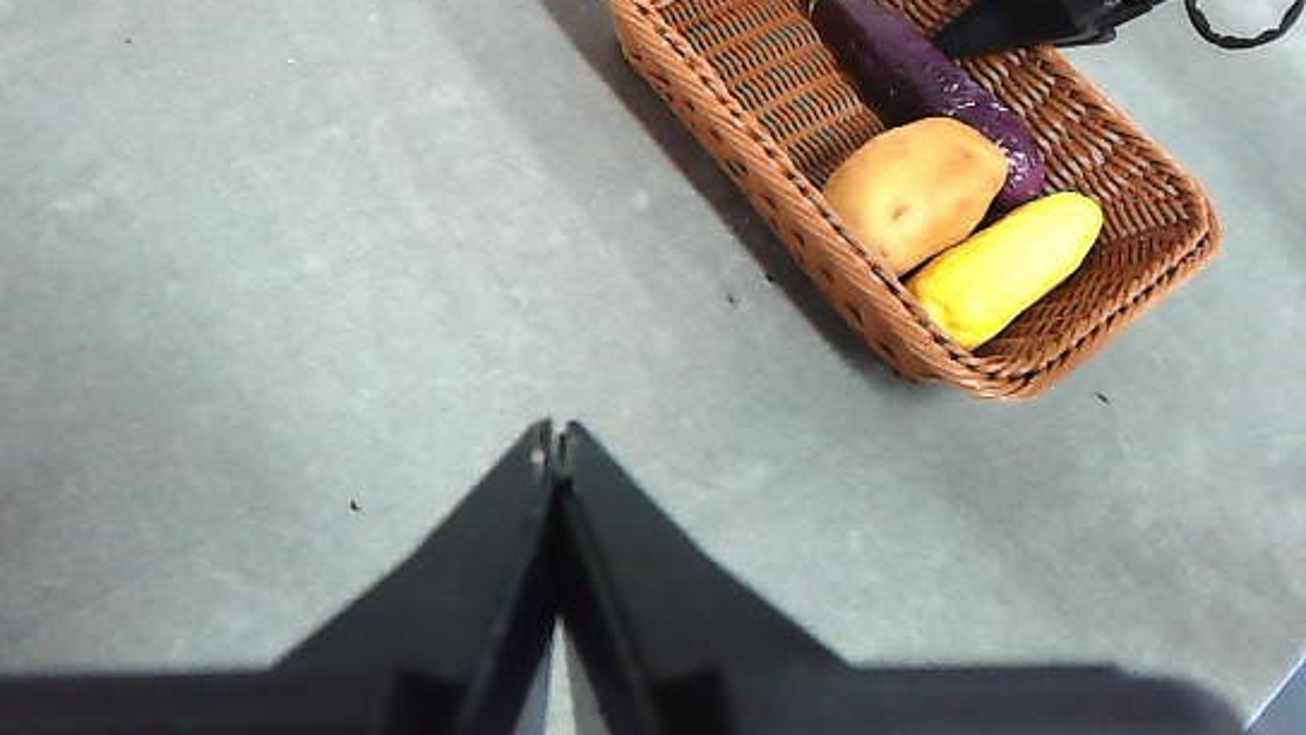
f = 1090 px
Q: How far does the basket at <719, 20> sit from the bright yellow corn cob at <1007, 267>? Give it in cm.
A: 20.4 cm
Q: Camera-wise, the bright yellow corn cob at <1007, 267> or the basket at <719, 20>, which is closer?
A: The bright yellow corn cob
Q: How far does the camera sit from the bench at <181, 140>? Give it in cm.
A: 47.2 cm
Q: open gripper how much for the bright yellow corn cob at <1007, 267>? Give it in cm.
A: 3.7 cm
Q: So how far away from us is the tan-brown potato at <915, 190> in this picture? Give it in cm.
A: 47.1 cm
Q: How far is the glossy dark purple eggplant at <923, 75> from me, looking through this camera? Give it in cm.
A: 53.2 cm
